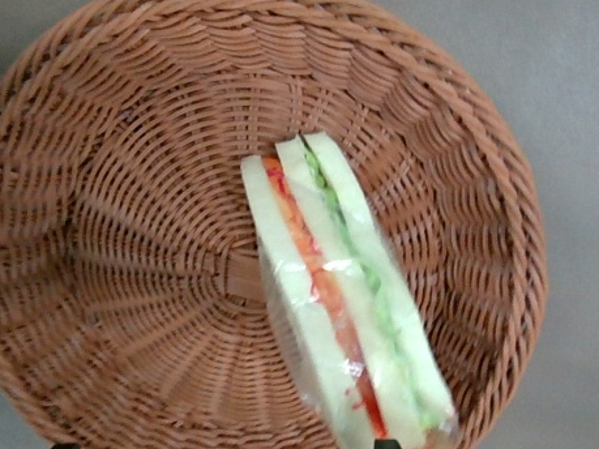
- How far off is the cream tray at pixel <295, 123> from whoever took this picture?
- Not in the image
